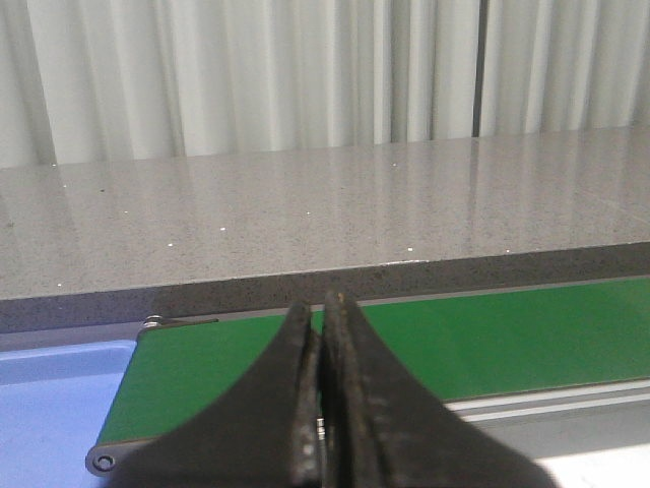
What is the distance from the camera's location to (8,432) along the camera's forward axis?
18.63 inches

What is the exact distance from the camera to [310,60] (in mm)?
1113

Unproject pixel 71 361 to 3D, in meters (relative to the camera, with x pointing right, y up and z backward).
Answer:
(-0.278, -0.153, -0.549)

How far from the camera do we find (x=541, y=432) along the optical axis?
1.454 ft

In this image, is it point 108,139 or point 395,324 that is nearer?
point 395,324

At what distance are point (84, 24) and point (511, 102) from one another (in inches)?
37.94

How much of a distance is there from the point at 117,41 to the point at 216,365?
0.84m

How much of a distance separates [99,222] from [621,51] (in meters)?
1.18

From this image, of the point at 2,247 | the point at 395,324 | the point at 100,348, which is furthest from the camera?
the point at 2,247

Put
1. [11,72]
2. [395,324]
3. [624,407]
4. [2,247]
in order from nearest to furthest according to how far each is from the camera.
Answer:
[624,407] < [395,324] < [2,247] < [11,72]

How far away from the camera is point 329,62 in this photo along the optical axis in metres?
1.10

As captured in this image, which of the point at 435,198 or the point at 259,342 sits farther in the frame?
the point at 435,198

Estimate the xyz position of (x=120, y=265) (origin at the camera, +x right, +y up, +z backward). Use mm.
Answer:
(-242, -52, -590)

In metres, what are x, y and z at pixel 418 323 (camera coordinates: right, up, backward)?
(0.090, -0.099, -0.485)

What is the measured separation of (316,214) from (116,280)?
0.29 metres

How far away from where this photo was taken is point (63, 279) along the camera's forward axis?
1.852ft

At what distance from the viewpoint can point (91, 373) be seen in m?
0.55

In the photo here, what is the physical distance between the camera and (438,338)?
46.2 centimetres

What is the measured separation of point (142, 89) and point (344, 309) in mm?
1095

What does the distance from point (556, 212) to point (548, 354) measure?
309 mm

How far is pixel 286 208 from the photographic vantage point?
75.8 cm

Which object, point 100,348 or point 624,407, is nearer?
point 624,407

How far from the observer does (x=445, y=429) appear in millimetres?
67
